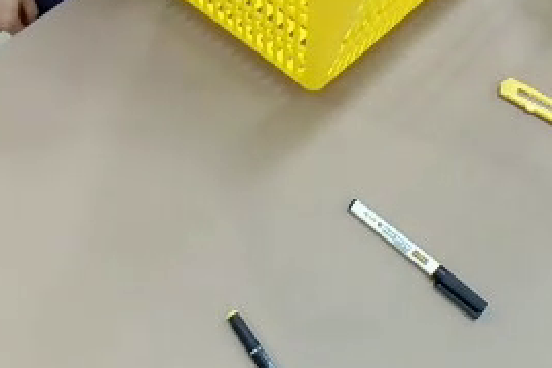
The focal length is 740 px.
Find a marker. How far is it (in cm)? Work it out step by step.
Position in the image: (452, 286)
Endpoints: (351, 203), (481, 312)
Apparent size = √((481 − 351)² + (312 − 203)²) = 170 px
True size ≈ 13.7 cm
Depth = focal length × true size ÷ apparent size = 740 × 13.7 ÷ 170 = 59.6 cm
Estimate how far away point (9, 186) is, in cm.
58.4
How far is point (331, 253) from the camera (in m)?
0.58
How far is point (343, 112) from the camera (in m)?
0.65
